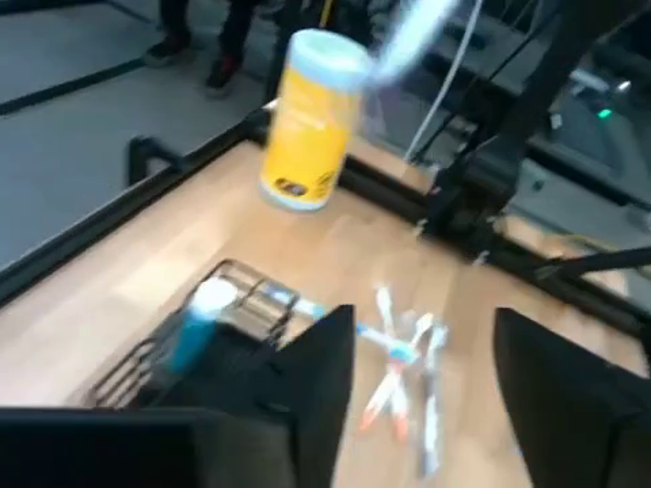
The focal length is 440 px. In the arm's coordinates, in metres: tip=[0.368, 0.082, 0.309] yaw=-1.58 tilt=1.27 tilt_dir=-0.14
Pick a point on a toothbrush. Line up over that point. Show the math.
Toothbrush: at (213, 296)
Going straight down, the gripper lands: below the image
Gap right in the image ≈ -0.068 m
Gap up in the image ≈ 0.139 m
Image right, in the arm's axes = (cos(yaw), sin(yaw)) = (cos(-1.58), sin(-1.58)) = (-0.009, -1.000)
Image up, in the arm's axes = (-sin(yaw), cos(yaw)) = (1.000, -0.009)
Move = gap right × image right + gap up × image up = -0.068 × (-0.009, -1.000) + 0.139 × (1.000, -0.009) = (0.140, 0.067) m
Target = tip + move = (0.368, 0.082) + (0.140, 0.067) = (0.508, 0.149) m
Distance to move = √(0.140² + 0.067²) = 0.155 m
Lined up already (within 0.02 m)? 0.155 ≥ 0.02, so no
